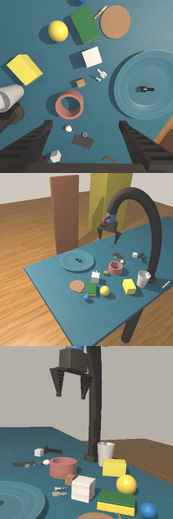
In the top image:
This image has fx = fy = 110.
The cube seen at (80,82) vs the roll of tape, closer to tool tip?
The cube.
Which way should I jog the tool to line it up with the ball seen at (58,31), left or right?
Left.
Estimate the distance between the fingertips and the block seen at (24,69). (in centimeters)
28.6 cm.
